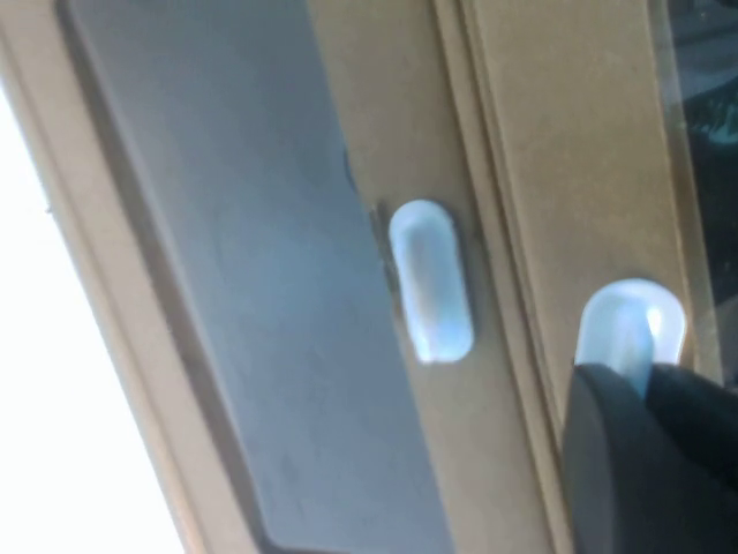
Query: For this image, determine the depth of the point at column 702, row 423.
Result: 3.5 inches
Query: Of the two, the point at column 729, row 399 and the point at column 82, row 447, which is closest to the camera?
Result: the point at column 729, row 399
Query: Work out how far the point at column 44, row 319 is from the camera's viewpoint.
Result: 8.6 inches
Query: Check if the point at column 52, row 436 is closer to camera than the point at column 703, row 516.
Result: no
Query: Depth to the point at column 67, row 469, please.
Result: 8.8 inches
